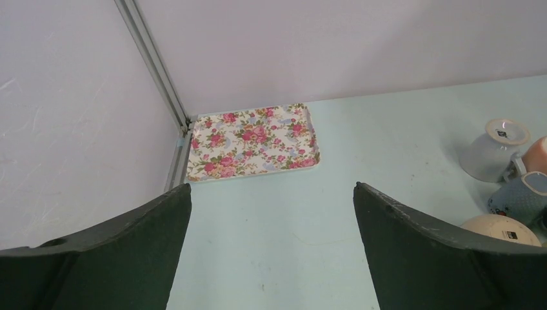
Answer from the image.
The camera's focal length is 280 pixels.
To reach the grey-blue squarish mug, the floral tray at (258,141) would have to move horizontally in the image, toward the right.
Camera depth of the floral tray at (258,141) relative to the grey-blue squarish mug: farther.
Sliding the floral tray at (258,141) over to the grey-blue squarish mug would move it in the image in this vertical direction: down.
